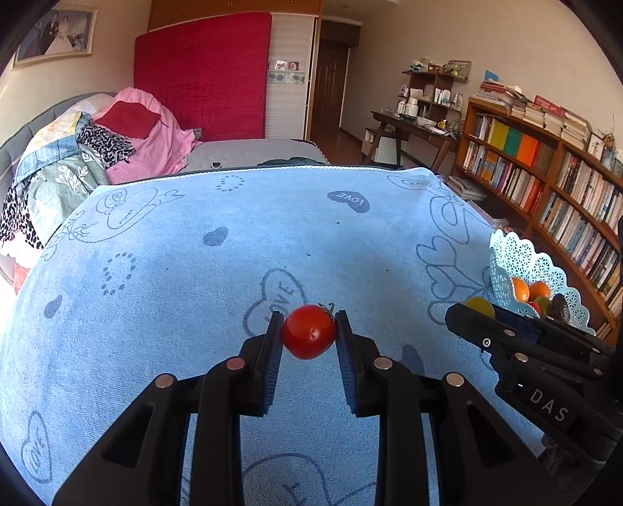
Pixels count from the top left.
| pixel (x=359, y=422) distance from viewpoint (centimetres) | 13.7 |
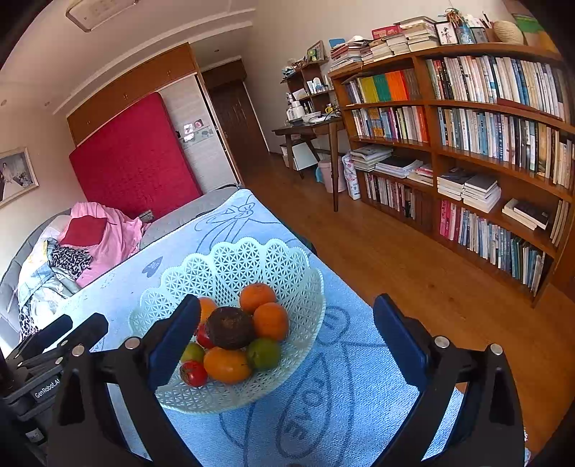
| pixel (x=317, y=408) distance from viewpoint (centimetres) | 13.3 |
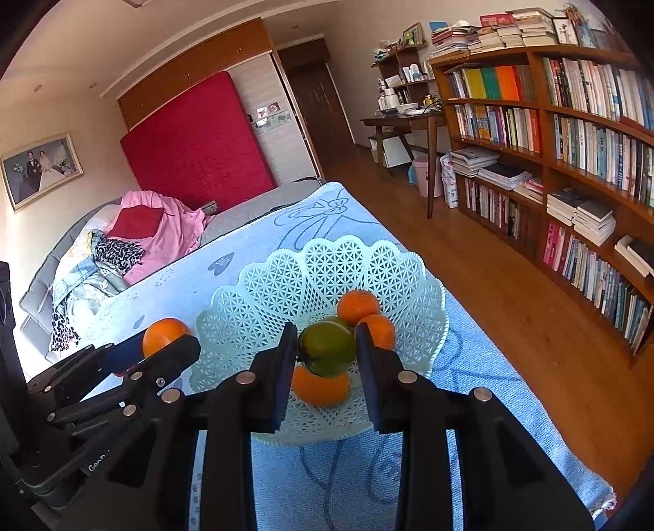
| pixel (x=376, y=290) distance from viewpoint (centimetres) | 24.6 |
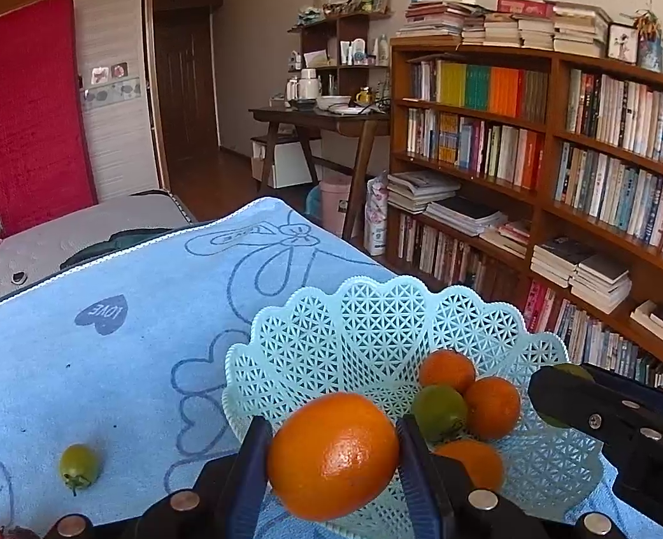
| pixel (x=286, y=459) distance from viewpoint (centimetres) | 9.6 |
